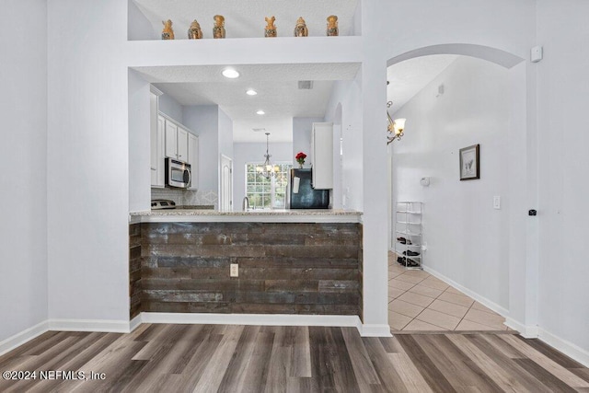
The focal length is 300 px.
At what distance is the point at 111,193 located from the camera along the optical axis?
2.49 metres

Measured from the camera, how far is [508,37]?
2377 mm

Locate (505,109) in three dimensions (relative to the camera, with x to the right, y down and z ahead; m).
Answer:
(1.99, -0.82, 2.81)

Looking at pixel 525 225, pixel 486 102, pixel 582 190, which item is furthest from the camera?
pixel 486 102

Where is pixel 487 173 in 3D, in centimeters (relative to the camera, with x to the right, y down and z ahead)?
(201, -24, 311)

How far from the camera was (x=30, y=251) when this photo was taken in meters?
2.35

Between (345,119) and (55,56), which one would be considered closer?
(55,56)

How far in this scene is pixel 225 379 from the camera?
183 cm

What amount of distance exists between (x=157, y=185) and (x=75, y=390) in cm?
248

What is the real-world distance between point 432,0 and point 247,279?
2.78 meters

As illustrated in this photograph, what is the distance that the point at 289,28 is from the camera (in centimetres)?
299

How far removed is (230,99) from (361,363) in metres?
4.22

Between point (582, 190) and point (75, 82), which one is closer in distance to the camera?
point (582, 190)

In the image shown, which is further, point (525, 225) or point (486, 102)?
point (486, 102)

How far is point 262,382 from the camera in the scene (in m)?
1.80

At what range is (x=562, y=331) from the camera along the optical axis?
83.7 inches

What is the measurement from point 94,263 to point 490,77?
411cm

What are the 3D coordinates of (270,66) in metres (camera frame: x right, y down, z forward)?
(-0.21, -1.09, 2.51)

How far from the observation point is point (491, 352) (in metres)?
2.13

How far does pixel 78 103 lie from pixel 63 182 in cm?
68

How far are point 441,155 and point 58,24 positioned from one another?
4365 mm

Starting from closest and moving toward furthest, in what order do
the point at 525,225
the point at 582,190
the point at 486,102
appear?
the point at 582,190, the point at 525,225, the point at 486,102

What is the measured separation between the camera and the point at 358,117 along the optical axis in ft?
8.41
